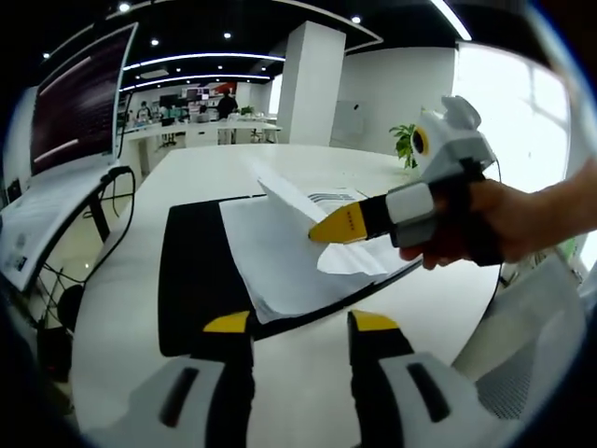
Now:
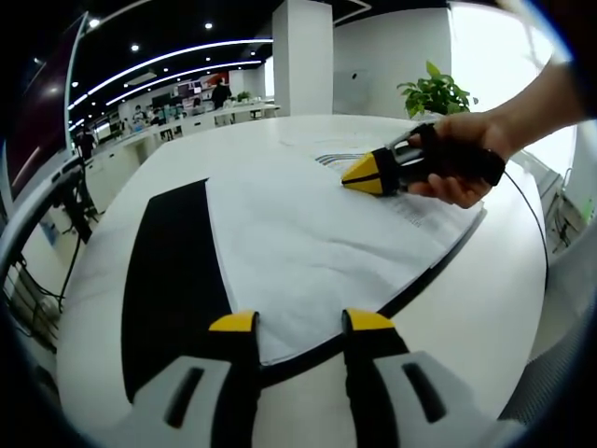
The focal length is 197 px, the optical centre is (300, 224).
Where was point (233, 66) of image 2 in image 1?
[242, 78]
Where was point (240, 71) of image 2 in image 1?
[248, 84]
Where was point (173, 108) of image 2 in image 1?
[179, 110]
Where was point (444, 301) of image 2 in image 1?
[383, 308]
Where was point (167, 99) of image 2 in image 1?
[174, 99]
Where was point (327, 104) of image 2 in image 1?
[326, 132]
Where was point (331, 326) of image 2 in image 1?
[307, 310]
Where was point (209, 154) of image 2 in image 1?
[219, 175]
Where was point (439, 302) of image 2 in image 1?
[380, 308]
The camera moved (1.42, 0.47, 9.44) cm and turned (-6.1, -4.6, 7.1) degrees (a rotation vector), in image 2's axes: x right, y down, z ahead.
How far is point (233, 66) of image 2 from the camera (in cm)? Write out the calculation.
Same point in image 1: (242, 78)
Lens distortion: too large to triangulate
Depth by eye ≈ 472.3 cm
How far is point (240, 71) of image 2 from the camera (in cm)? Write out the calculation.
Same point in image 1: (248, 84)
Lens distortion: too large to triangulate
Depth by eye ≈ 494.4 cm
